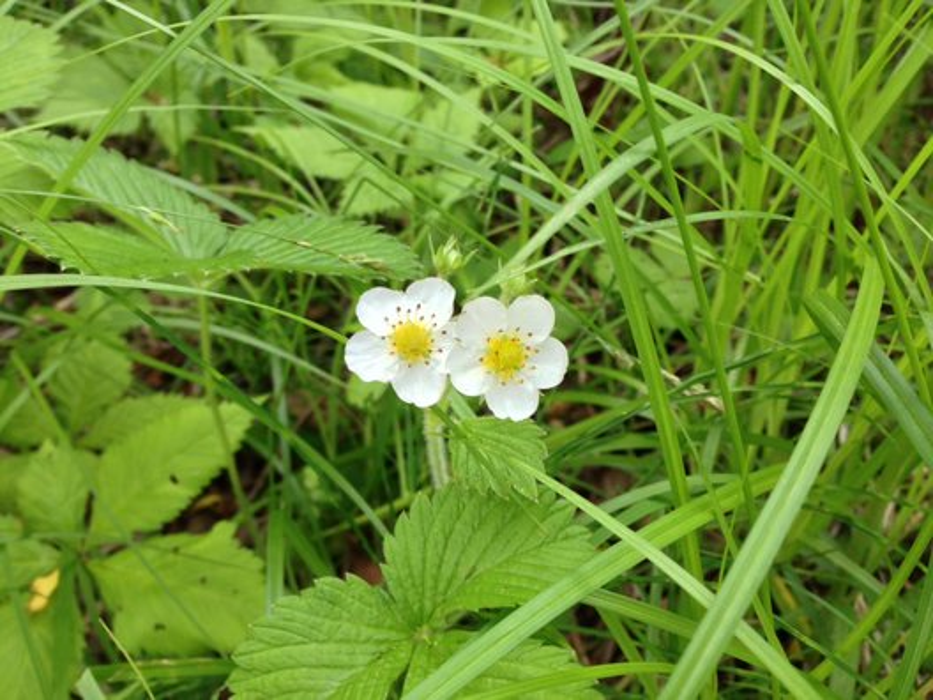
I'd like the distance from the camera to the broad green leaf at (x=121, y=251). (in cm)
The camera is 29.9 cm from the broad green leaf at (x=121, y=251).
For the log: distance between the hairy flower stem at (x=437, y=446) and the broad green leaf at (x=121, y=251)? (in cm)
Looks like 6.7 cm.
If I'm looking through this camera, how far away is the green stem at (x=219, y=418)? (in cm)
About 35.0 cm.
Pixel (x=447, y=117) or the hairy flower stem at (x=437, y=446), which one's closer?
The hairy flower stem at (x=437, y=446) is nearer the lens.
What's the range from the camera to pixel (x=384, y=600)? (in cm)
Somewhere near 28.2 cm.
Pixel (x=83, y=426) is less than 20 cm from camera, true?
No.
